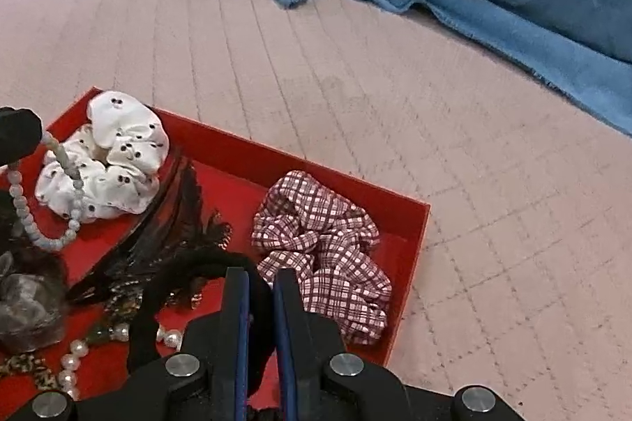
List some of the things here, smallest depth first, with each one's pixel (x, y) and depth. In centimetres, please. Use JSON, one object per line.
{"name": "pearl hair tie", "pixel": [33, 232], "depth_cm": 17.5}
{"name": "white scrunchie", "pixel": [118, 155], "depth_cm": 23.7}

